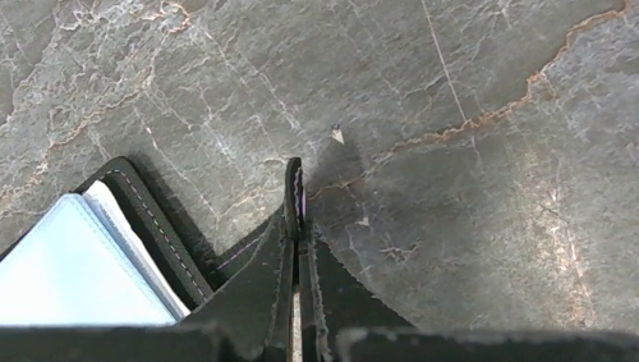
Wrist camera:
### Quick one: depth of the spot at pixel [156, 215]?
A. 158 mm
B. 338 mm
A

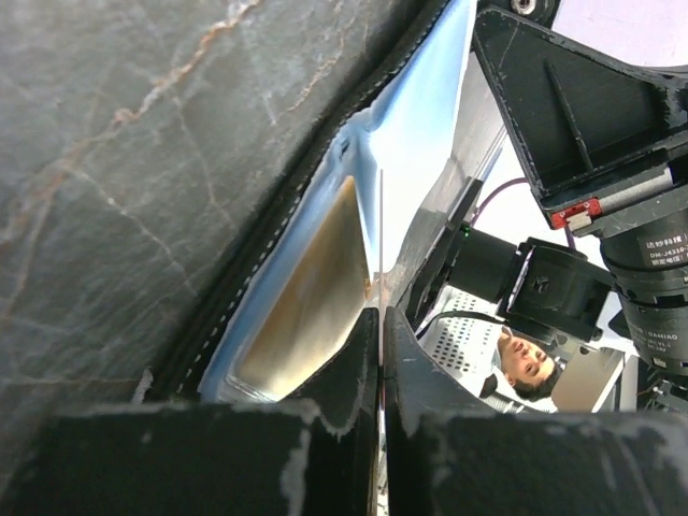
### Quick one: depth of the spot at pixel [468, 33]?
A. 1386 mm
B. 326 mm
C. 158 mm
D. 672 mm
C

